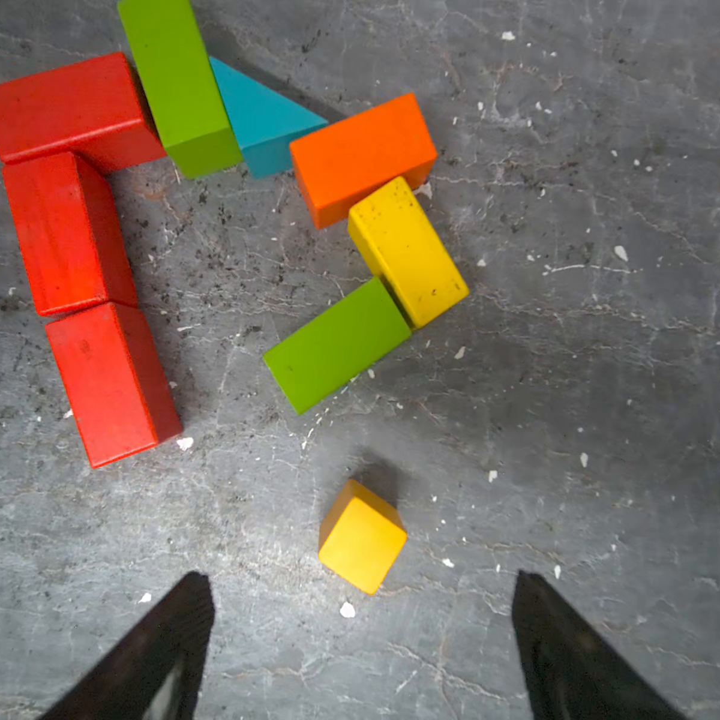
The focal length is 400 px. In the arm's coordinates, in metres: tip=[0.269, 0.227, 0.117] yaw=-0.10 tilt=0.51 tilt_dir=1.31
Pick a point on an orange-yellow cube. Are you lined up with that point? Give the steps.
Orange-yellow cube: at (361, 537)
Going straight down, the gripper lands at: (359, 491)
Gap right in the image: about 0.001 m
Gap up in the image: about -0.017 m
Image right, in the arm's axes = (cos(yaw), sin(yaw)) = (cos(-0.10), sin(-0.10)) = (0.995, -0.100)
Image up, in the arm's axes = (-sin(yaw), cos(yaw)) = (0.100, 0.995)
Move = gap right * image right + gap up * image up = 0.001 * (0.995, -0.100) + (-0.017) * (0.100, 0.995) = (-0.001, -0.017) m
Target = tip + move = (0.269, 0.227) + (-0.001, -0.017) = (0.268, 0.210) m
Length of the move = sqrt((-0.001)^2 + (-0.017)^2) = 0.017 m
Lined up (within 0.02 m)? 0.017 < 0.02, so yes
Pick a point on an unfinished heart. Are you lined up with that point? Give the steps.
Unfinished heart: at (66, 234)
Going straight down, the gripper lands at: (359, 491)
Gap right in the image: about -0.122 m
Gap up in the image: about 0.101 m
Image right, in the arm's axes = (cos(yaw), sin(yaw)) = (cos(-0.10), sin(-0.10)) = (0.995, -0.100)
Image up, in the arm's axes = (-sin(yaw), cos(yaw)) = (0.100, 0.995)
Move = gap right * image right + gap up * image up = -0.122 * (0.995, -0.100) + 0.101 * (0.100, 0.995) = (-0.111, 0.113) m
Target = tip + move = (0.269, 0.227) + (-0.111, 0.113) = (0.158, 0.340) m
Length of the move = sqrt((-0.111)^2 + 0.113^2) = 0.158 m
Lined up (within 0.02 m)? 0.158 >= 0.02, so no
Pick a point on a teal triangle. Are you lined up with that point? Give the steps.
Teal triangle: at (261, 122)
Going straight down, the gripper lands at: (359, 491)
Gap right in the image: about -0.044 m
Gap up in the image: about 0.148 m
Image right, in the arm's axes = (cos(yaw), sin(yaw)) = (cos(-0.10), sin(-0.10)) = (0.995, -0.100)
Image up, in the arm's axes = (-sin(yaw), cos(yaw)) = (0.100, 0.995)
Move = gap right * image right + gap up * image up = -0.044 * (0.995, -0.100) + 0.148 * (0.100, 0.995) = (-0.029, 0.152) m
Target = tip + move = (0.269, 0.227) + (-0.029, 0.152) = (0.240, 0.379) m
Length of the move = sqrt((-0.029)^2 + 0.152^2) = 0.155 m
Lined up (within 0.02 m)? 0.155 >= 0.02, so no
